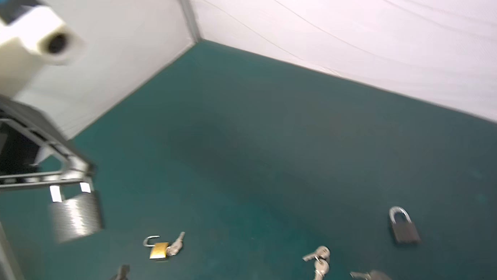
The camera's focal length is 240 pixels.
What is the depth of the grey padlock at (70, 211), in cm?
16.2
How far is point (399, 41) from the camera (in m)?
0.483
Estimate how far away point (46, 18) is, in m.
0.185
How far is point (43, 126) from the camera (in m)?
0.182
